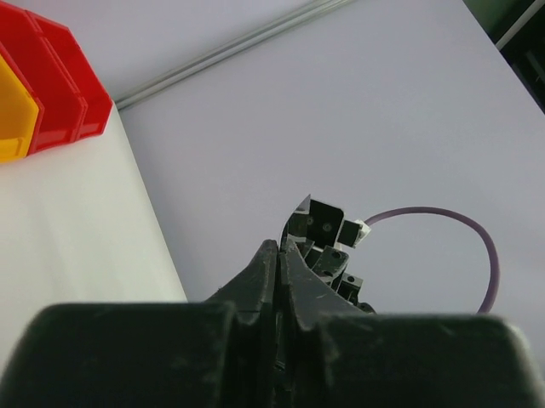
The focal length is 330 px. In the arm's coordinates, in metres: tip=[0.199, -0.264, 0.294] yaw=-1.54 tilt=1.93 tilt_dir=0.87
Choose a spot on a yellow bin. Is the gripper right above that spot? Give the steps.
Yellow bin: at (20, 110)
Spot straight below the gripper: left of the picture
Error right in the picture ~ -0.251 m (as if seen from straight overhead; perspective puts the point's pixel right of the landing spot)
Error up in the picture ~ 0.216 m
Picture right, in the arm's axes = (cos(yaw), sin(yaw)) = (cos(-1.54), sin(-1.54)) = (0.031, -1.000)
Picture up, in the arm's axes = (-sin(yaw), cos(yaw)) = (1.000, 0.031)
Move = error right * picture right + error up * picture up = -0.251 * (0.031, -1.000) + 0.216 * (1.000, 0.031) = (0.208, 0.258) m
Goal = tip + move = (0.199, -0.264) + (0.208, 0.258) = (0.407, -0.006) m
Distance to move = sqrt(0.208**2 + 0.258**2) = 0.331 m
Lined up (within 0.02 m)? 0.331 >= 0.02, so no
